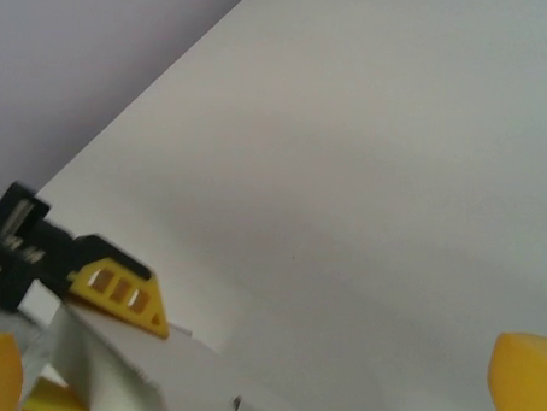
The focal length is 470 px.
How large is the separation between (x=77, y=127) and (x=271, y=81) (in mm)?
376

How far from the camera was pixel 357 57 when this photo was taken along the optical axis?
52.5cm

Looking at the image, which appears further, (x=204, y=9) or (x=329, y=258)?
(x=204, y=9)

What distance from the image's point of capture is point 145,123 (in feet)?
2.152

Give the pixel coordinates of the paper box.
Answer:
[157,380]

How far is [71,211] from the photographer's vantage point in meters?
0.594

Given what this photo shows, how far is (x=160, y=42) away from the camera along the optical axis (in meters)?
0.805

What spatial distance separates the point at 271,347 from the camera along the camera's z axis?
0.342m

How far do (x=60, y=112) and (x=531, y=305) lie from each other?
2.319 feet

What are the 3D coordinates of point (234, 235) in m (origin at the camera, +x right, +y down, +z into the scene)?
(-0.036, 0.027, 0.433)

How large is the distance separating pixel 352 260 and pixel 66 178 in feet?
1.538

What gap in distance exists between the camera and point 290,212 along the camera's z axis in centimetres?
41.9

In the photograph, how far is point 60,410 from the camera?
20.5cm

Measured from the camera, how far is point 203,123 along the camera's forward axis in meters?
0.585

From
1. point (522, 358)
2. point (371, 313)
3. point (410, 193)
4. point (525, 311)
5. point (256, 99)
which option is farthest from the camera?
point (256, 99)

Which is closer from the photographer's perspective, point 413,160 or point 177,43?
point 413,160

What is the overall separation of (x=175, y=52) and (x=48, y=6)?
0.731 feet

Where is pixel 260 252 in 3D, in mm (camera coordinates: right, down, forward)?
(-11, 39, 404)
